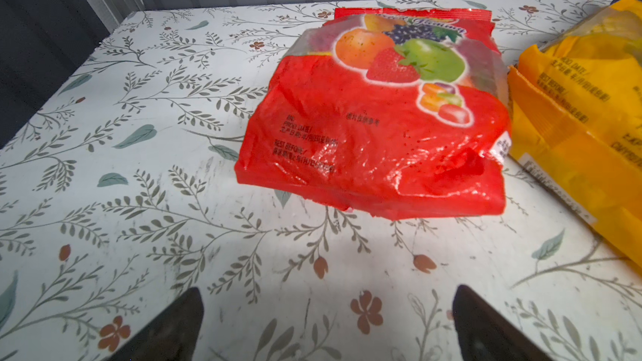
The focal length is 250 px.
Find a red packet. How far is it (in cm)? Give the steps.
Position in the image: (375, 127)
Opposite edges: (254, 113), (509, 115)
Size in the image = sqrt((509 - 254)**2 + (115 - 113)**2) = 255 px
Actual size ~ 13.1 cm
Depth = focal length * actual size / size in the image = 250 * 13.1 / 255 = 12.8 cm
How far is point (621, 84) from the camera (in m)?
0.12
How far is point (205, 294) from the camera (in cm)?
13.5
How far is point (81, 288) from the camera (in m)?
0.14
